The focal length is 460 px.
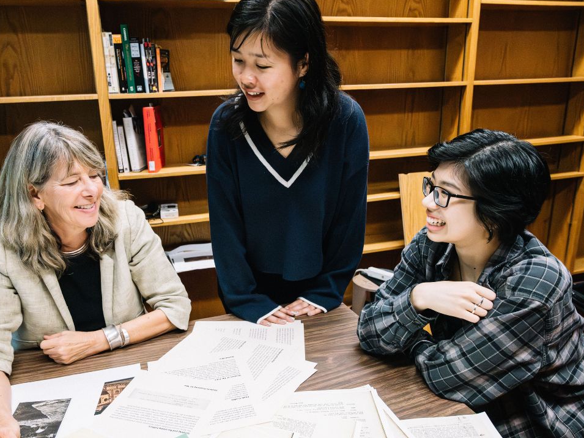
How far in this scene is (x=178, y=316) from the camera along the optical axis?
1.22 metres

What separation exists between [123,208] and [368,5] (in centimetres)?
225

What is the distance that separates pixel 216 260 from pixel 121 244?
28 centimetres

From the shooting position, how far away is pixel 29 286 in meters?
1.14

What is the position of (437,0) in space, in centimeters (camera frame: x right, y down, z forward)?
(93, -140, 301)

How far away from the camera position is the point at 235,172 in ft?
4.35

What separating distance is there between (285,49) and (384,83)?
2012 millimetres

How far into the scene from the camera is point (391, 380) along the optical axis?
3.31ft

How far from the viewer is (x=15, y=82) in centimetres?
235

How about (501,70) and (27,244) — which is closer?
(27,244)

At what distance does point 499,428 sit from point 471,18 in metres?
2.52

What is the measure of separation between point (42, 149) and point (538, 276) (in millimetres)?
1239

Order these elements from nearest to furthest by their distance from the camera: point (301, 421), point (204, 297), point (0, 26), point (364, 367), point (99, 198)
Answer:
point (301, 421) < point (364, 367) < point (99, 198) < point (0, 26) < point (204, 297)

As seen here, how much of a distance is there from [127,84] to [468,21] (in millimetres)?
2031

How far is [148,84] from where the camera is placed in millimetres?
2313

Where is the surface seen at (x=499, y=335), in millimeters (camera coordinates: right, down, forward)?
(419, 237, 951)

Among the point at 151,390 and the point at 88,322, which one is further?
the point at 88,322

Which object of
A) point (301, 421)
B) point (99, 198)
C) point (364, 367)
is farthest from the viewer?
point (99, 198)

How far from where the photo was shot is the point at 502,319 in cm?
95

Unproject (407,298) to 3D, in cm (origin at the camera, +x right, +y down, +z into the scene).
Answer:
(27, 19, 109)

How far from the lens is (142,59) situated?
2.28 m

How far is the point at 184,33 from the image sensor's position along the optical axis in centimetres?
255

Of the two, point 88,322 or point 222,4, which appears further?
point 222,4
